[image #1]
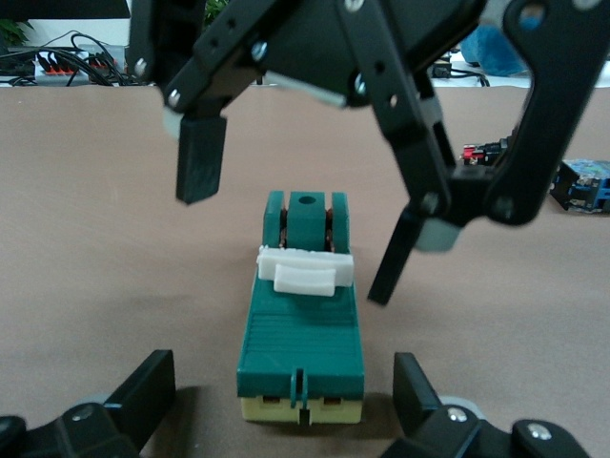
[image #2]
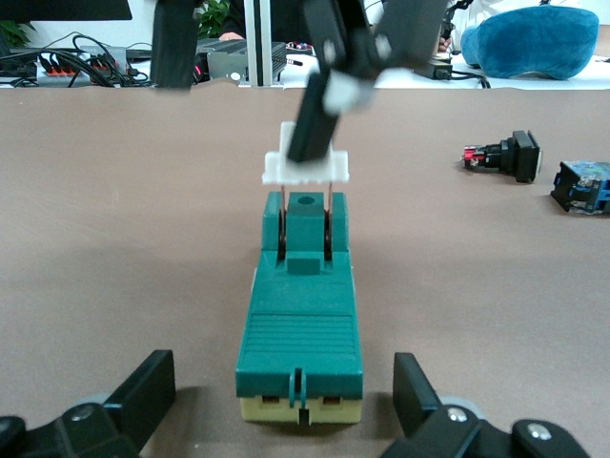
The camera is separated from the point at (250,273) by 217 mm.
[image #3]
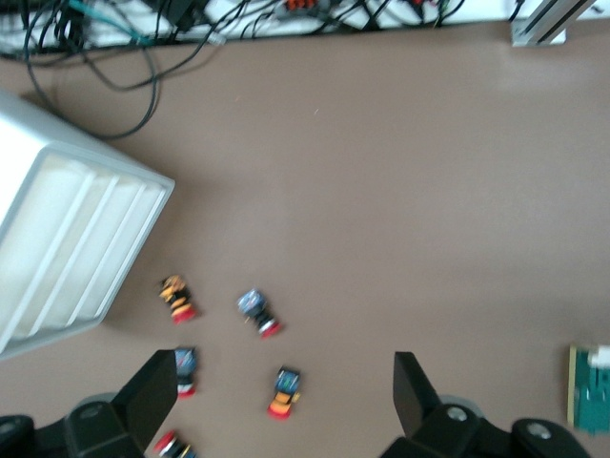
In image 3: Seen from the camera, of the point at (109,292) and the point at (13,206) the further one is the point at (109,292).
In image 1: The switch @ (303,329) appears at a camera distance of 139 mm.
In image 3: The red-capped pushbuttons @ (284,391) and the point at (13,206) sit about 438 mm from each other.
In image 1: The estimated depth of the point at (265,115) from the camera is 503 mm.
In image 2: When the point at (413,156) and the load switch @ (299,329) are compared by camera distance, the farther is the point at (413,156).
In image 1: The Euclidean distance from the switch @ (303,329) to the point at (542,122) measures 100 mm.
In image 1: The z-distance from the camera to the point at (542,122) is 93 mm.
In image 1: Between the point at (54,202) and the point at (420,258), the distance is 279 mm.
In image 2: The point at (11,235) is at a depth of 249 mm.
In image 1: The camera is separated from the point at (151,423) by 129 mm.
